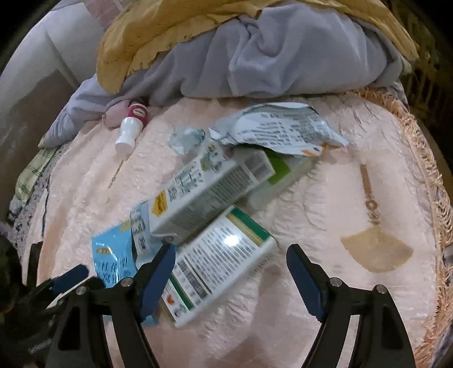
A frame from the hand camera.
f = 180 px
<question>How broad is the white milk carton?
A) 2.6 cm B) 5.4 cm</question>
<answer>B) 5.4 cm</answer>
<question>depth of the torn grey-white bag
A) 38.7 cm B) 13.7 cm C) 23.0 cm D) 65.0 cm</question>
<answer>B) 13.7 cm</answer>
